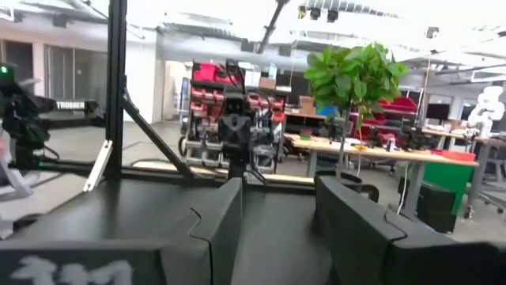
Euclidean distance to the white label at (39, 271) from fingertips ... 8 centimeters
